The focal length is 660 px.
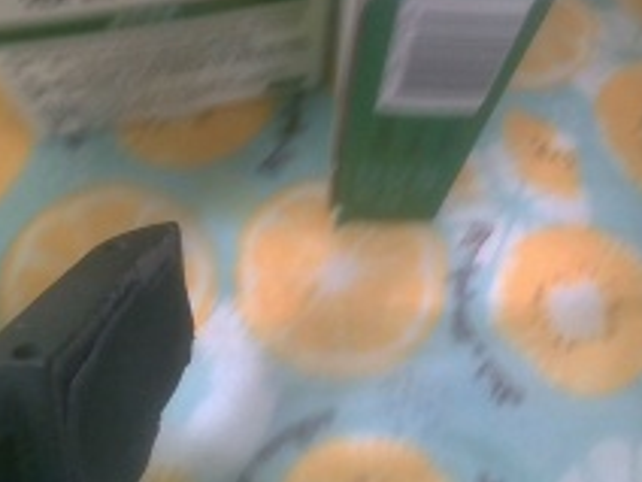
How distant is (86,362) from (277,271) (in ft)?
0.313

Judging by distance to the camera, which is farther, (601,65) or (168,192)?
(601,65)

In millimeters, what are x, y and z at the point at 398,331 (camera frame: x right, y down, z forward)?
(19, 22, 162)

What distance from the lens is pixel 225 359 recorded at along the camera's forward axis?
15.7 cm

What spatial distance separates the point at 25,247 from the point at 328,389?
7.9cm

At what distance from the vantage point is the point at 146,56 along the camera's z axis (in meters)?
0.149

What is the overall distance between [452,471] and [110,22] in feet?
0.404

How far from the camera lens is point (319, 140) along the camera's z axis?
177mm

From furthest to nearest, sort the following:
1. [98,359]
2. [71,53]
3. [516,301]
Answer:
1. [516,301]
2. [71,53]
3. [98,359]

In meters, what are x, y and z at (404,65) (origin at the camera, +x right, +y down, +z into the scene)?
(0.014, -0.029, 0.106)

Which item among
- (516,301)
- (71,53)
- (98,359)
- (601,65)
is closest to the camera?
(98,359)

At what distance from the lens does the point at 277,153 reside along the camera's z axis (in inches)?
6.88

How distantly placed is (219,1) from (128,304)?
81mm

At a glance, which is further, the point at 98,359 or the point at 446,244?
the point at 446,244

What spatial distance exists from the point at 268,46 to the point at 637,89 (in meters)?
0.115

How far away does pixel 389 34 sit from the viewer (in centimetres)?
9.9

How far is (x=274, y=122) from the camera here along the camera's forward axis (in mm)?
177

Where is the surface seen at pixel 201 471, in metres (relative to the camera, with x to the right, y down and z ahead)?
(-0.026, 0.050, 0.147)

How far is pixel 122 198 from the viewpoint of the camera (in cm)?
16.7

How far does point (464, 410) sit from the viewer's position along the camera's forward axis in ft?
0.513

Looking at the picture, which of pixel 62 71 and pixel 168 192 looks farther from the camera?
pixel 168 192

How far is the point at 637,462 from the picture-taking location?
0.511 feet

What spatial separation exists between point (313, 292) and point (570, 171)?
0.266ft
